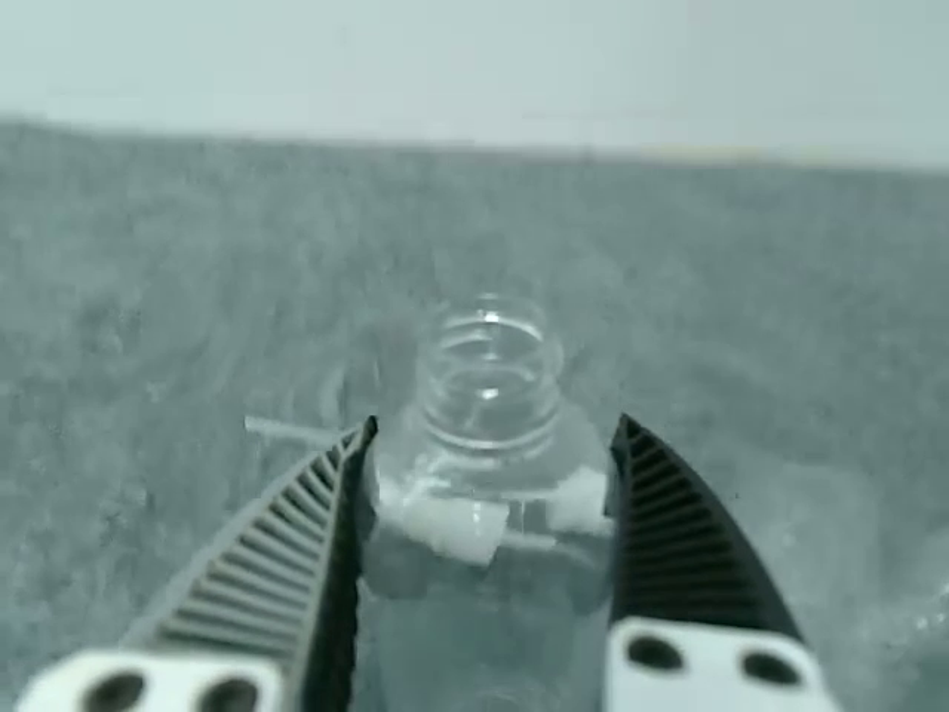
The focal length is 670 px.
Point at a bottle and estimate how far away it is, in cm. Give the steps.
Pixel: (490, 527)
Edge pixels: (369, 503), (605, 503)
Size in pixels = 605 − 369 = 236 px
Physical size ≈ 4.1 cm
Distance = focal length × physical size ÷ size in pixels = 670 × 4.1 ÷ 236 = 11.6 cm
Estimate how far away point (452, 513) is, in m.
0.118
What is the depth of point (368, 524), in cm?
11.3
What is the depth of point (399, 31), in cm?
28.5
